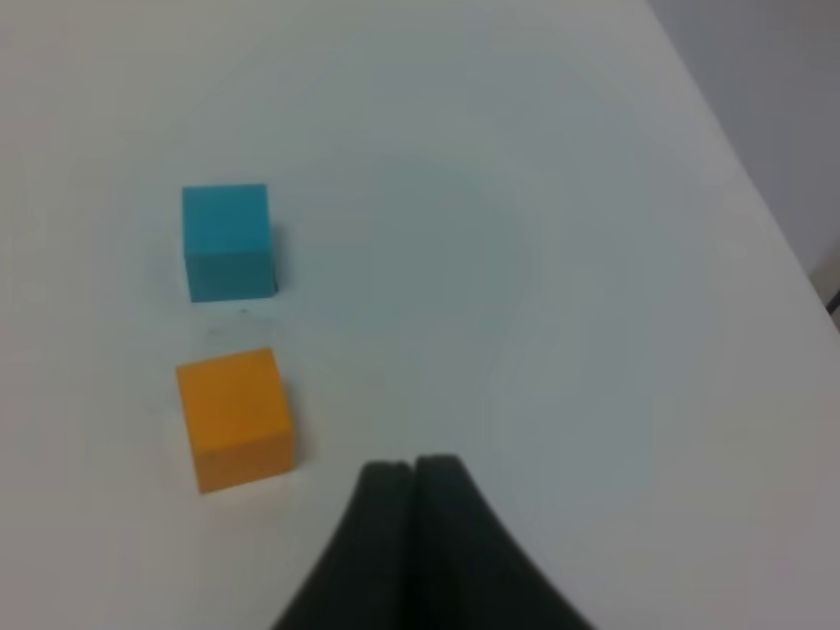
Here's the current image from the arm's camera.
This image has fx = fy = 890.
Query: narrower than 0.06m, the orange cube at [237, 418]? Return a boolean.
Result: True
Query: Say the depth of the blue cube at [228, 241]. Give it in m. Just the number.
Result: 0.412
Query: Report the point-to-point distance between the orange cube at [237, 418] and the blue cube at [228, 241]. Give it in m. Just the number.
Result: 0.094
